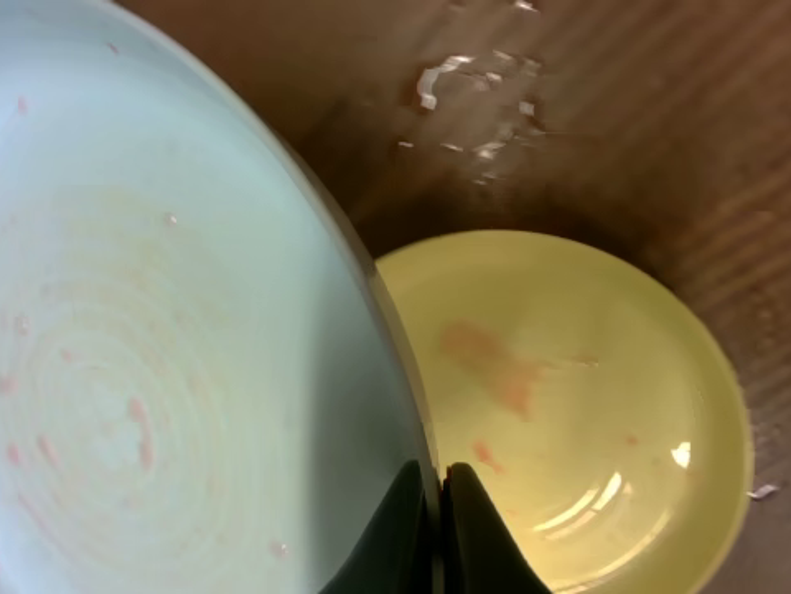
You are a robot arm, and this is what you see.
Moving straight along its axis, the tool tip reaches the level of the yellow-green plate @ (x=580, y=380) after 4.4 inches.
To be in line with the yellow-green plate, the fingertips should slide 2.3 inches to the right.
